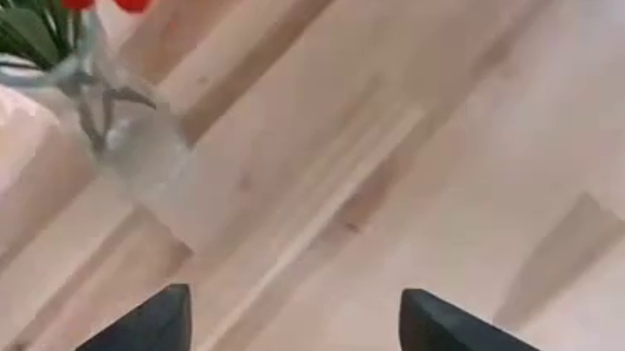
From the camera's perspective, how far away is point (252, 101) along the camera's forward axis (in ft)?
1.075

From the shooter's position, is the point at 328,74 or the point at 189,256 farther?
the point at 328,74

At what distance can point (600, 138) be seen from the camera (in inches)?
12.86

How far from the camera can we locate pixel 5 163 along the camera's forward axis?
1.027 ft

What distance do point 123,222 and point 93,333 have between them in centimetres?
6.5

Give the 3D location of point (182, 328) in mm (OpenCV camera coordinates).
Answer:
(-22, 26, 89)

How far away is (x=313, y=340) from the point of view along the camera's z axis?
0.292 metres

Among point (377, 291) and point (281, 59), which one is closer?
point (377, 291)

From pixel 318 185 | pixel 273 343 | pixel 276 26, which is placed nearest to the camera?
pixel 273 343

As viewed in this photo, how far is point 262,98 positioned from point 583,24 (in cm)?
19.4

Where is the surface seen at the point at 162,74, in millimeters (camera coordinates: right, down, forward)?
(-92, -61, 331)

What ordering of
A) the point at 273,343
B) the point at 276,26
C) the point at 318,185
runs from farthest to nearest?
the point at 276,26 → the point at 318,185 → the point at 273,343

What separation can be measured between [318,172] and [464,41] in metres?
0.118

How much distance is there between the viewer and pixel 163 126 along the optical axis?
12.65 inches

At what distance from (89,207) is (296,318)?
136mm

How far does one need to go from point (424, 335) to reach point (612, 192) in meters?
0.267

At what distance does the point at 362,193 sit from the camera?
0.314 meters

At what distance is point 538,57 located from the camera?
33.9cm

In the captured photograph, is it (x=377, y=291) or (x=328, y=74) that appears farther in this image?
(x=328, y=74)

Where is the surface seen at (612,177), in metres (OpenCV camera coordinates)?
(0.165, 0.002, 0.321)

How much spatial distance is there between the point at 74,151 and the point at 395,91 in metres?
0.194

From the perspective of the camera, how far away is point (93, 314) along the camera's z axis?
291 mm

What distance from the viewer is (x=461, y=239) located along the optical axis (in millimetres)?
309
